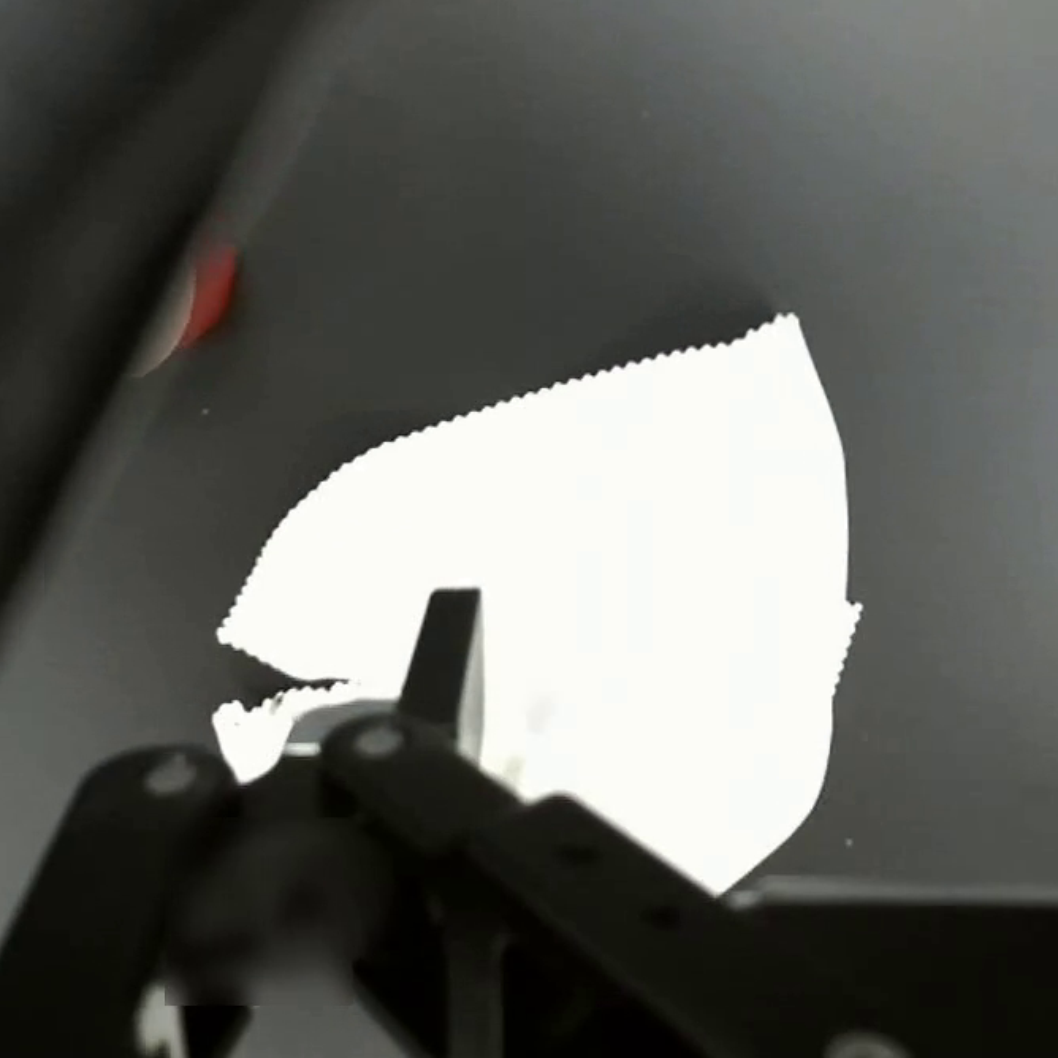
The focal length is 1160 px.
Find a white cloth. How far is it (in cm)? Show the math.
Pixel: (621, 498)
Opposite edges: (306, 498), (855, 627)
Size in the image = sqrt((855 - 306)^2 + (627 - 498)^2) = 564 px
Physical size: about 12.8 cm
Depth = focal length * physical size / size in the image = 1160 * 12.8 / 564 = 26.3 cm
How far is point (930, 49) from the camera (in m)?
0.222
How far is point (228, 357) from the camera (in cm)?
25.0
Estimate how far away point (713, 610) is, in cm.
26.6
